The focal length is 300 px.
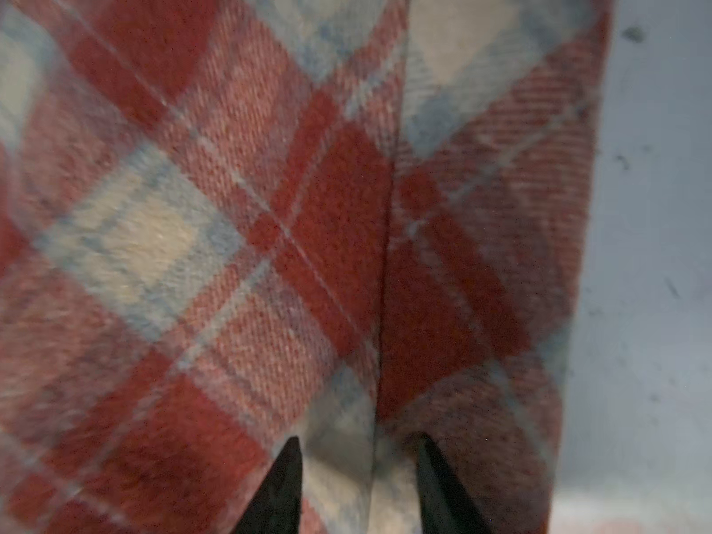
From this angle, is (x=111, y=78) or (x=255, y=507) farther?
(x=111, y=78)

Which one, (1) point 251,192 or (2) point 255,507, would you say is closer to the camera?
(2) point 255,507

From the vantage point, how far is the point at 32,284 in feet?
0.318

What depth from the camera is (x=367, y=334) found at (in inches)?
3.64

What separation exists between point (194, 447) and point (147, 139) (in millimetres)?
95

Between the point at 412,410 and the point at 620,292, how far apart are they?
65mm

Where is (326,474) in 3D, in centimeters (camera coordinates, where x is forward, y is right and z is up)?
(9.8, -1.0, -6.5)

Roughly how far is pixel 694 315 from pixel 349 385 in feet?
0.312

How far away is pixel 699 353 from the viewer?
7.9 cm

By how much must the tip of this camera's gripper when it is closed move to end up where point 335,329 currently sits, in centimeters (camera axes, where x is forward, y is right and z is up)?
(0.2, -0.5, 3.5)

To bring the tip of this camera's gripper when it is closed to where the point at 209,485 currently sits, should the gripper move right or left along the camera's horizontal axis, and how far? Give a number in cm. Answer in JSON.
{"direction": "left", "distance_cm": 5.0}

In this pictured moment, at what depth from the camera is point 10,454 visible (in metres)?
0.099

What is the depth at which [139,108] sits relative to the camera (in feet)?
0.296

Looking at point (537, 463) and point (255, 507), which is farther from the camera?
point (537, 463)

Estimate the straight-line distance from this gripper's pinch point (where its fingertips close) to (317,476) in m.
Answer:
0.018

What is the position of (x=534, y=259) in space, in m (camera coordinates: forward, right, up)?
(0.082, 0.048, 0.002)

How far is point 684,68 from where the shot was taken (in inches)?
2.99

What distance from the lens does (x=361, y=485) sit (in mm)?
96

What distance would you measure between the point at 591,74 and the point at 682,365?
0.249 ft

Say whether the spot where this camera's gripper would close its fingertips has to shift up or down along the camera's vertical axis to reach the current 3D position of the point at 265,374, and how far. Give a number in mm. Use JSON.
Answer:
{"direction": "up", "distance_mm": 20}

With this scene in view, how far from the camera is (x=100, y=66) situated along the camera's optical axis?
9.0 cm

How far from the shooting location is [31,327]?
98mm

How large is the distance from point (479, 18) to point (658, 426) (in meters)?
0.113

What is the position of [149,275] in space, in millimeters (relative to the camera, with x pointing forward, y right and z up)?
(96, -66, -3)

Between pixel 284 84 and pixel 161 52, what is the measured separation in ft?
0.120
